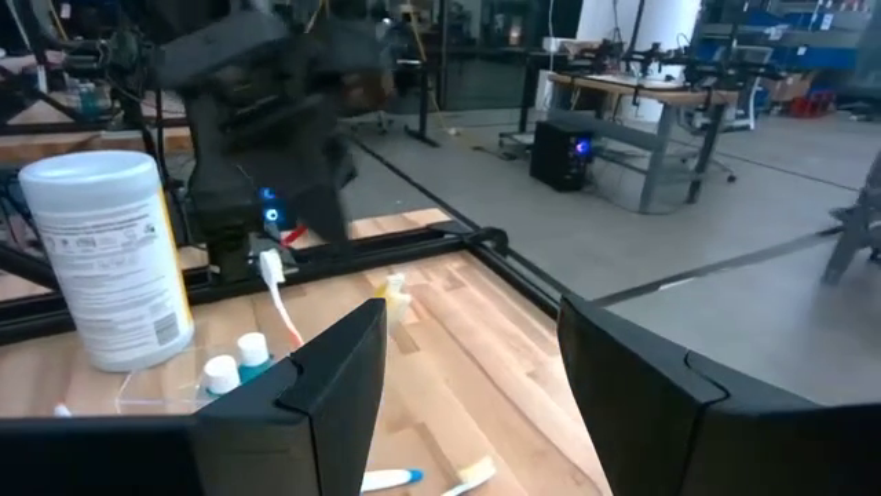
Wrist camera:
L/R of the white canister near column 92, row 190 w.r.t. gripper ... left
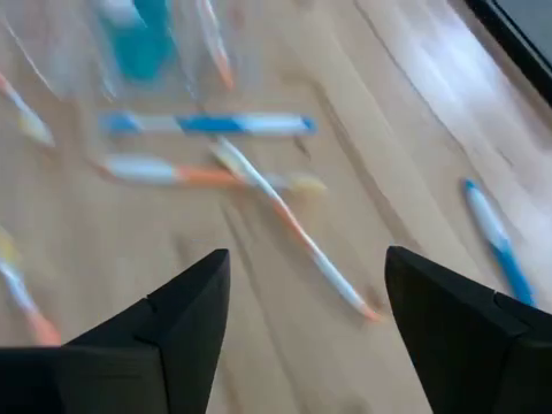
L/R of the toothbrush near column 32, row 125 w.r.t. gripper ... left
